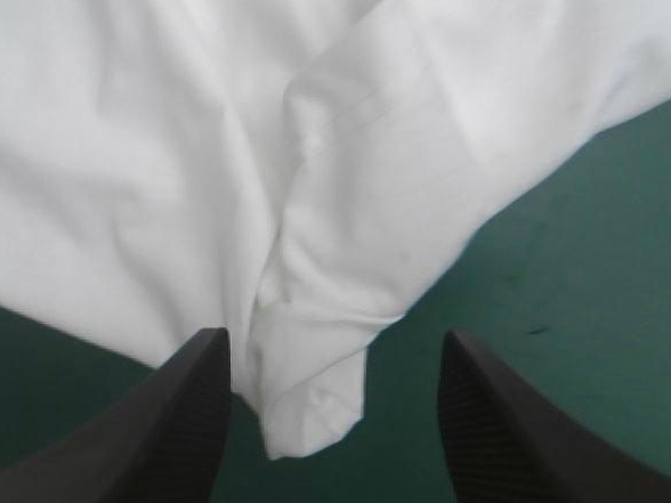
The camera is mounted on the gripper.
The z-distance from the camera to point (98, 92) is 21.2 centimeters.
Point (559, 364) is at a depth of 21.9 centimeters.
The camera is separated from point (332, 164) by 19.9 centimeters.
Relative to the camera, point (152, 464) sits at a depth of 7.6 centimeters.
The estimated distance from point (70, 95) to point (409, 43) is 12.9 centimeters.
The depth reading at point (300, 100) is 19.6 centimeters.
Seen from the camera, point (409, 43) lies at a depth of 19.1 centimeters.
